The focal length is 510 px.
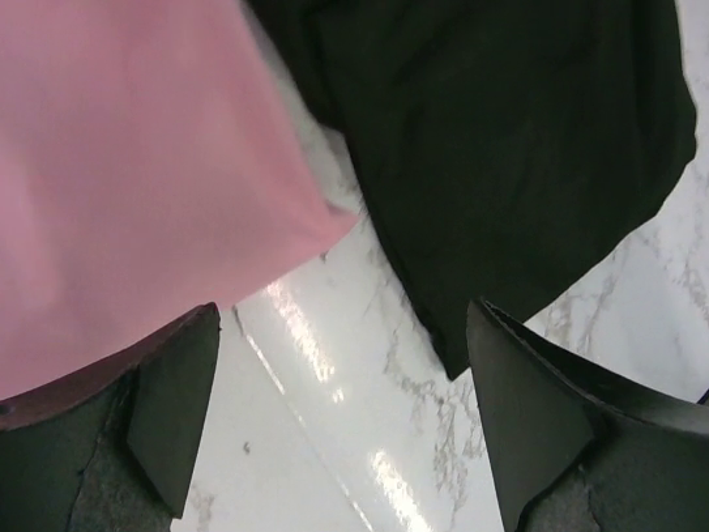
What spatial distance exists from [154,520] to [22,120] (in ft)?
0.53

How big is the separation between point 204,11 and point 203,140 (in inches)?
2.14

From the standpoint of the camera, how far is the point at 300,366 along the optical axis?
259 millimetres

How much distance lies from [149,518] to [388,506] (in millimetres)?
228

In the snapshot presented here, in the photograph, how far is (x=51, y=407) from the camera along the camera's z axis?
0.07 meters

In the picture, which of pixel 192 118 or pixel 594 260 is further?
pixel 594 260

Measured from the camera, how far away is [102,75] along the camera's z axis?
199mm

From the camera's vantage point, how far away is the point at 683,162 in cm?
32.7

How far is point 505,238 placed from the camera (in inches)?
11.60

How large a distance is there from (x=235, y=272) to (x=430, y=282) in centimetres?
10.1

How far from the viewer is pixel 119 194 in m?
0.21

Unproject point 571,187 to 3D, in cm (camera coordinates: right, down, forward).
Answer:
(12.6, -4.6, 29.9)

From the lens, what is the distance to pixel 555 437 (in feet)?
0.28

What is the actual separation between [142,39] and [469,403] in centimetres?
26.1

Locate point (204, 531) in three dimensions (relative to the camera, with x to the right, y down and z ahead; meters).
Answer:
(-0.072, 0.127, 0.247)

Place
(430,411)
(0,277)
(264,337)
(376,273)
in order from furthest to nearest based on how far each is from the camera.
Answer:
1. (430,411)
2. (376,273)
3. (264,337)
4. (0,277)

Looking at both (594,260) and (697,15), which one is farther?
(697,15)

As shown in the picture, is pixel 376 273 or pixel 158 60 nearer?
pixel 158 60

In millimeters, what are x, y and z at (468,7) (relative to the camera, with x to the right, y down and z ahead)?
(55, -126, 245)

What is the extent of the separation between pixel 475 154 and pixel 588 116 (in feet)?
0.24

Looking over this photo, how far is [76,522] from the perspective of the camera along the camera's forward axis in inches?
2.79

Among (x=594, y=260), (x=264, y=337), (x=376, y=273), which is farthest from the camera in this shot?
(x=594, y=260)

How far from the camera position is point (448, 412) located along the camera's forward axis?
1.016 ft
